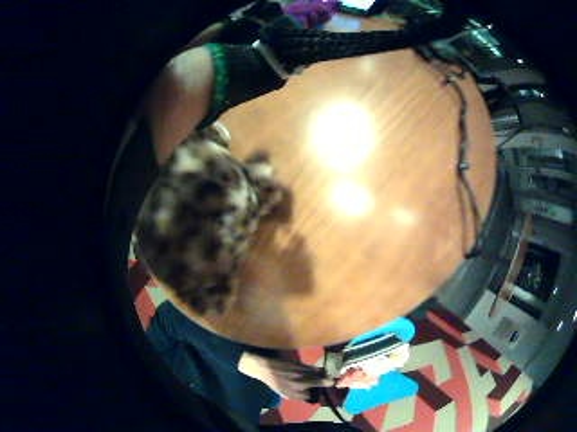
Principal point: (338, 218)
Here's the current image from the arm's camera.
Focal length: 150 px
(1) From the camera, how far is the surface at (384, 278) in inches? Reply in plain English.
Solution: From the lens, the surface at (384, 278) is about 5 inches away.
(2) What's the distance between the surface at (388, 213) and the surface at (431, 290) in inches? Reply in plain English.
Solution: The segment joining the surface at (388, 213) and the surface at (431, 290) has a length of 5 inches.
(3) Compared with the surface at (366, 132), is the surface at (455, 238) closer to the camera? Return a boolean.
Solution: False
